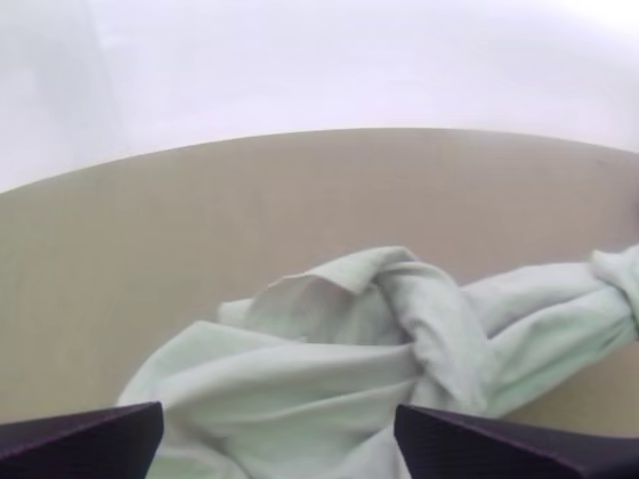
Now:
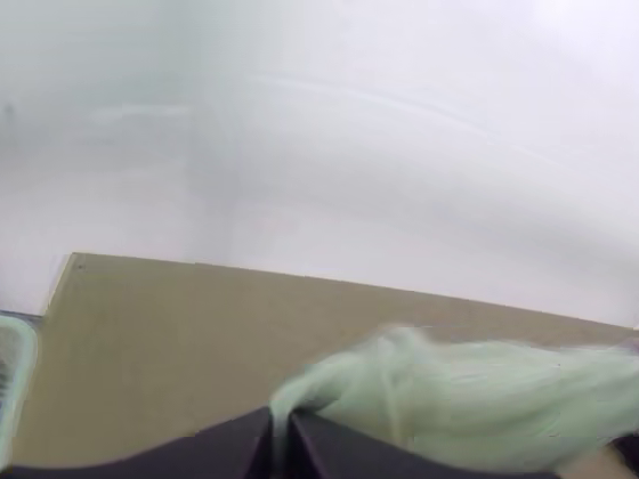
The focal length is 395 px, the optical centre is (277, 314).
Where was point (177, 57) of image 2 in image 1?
out of view
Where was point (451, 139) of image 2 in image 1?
out of view
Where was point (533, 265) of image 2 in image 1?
[473, 52]
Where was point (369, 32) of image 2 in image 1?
out of view
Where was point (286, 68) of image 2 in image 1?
out of view
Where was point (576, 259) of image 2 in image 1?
[530, 39]
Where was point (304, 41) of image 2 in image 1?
out of view
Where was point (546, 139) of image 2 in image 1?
out of view
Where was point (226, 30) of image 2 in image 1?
out of view
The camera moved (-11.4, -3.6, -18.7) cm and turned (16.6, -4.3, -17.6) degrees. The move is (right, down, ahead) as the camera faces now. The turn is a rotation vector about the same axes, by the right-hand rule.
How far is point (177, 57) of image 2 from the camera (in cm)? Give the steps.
In image 1: out of view, so can't triangulate
Depth ≈ 41.6 cm
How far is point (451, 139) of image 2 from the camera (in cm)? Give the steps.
In image 1: out of view, so can't triangulate
Depth ≈ 47.0 cm
